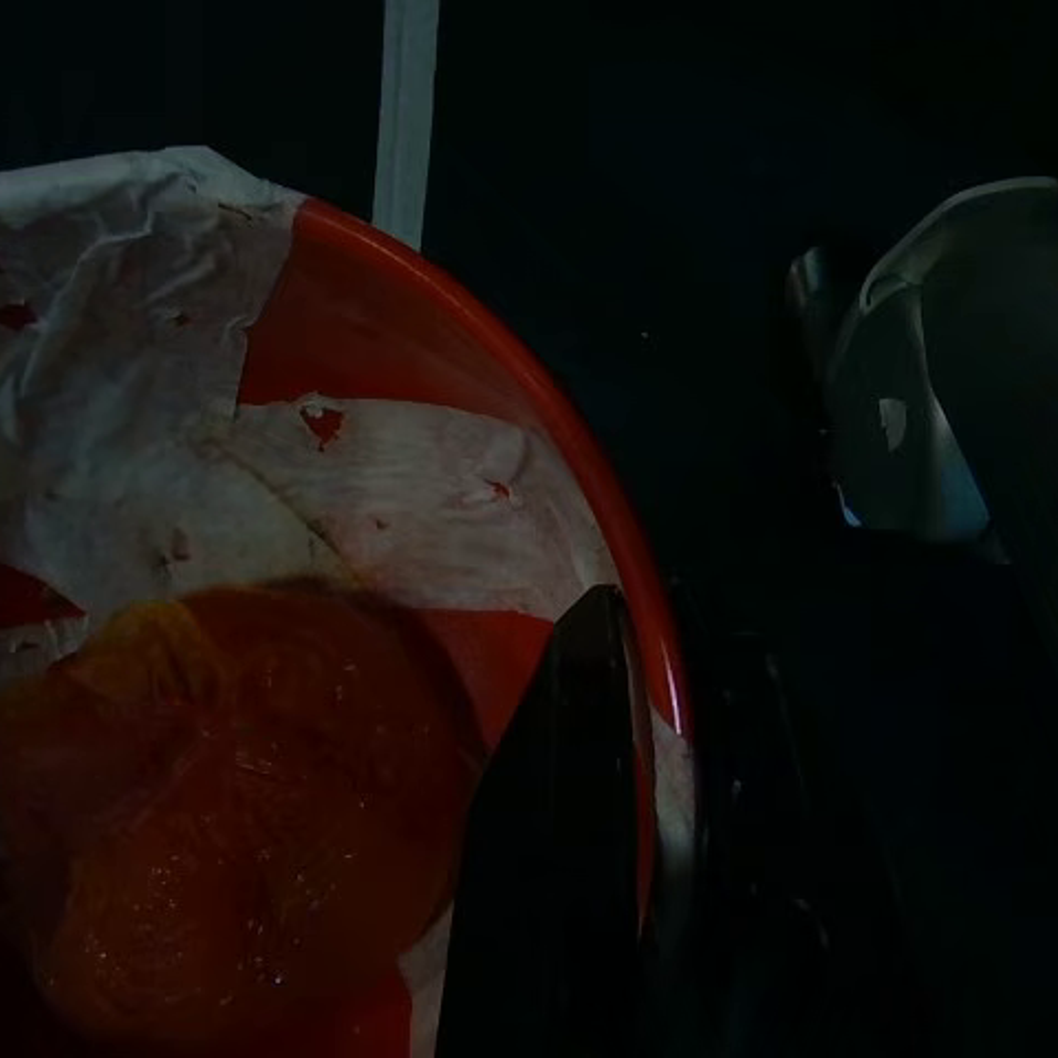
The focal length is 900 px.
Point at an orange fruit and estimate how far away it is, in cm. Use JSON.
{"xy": [214, 794], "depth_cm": 13.4}
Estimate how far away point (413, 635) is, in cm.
14.4
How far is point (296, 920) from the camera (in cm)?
13.3
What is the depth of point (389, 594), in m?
0.144
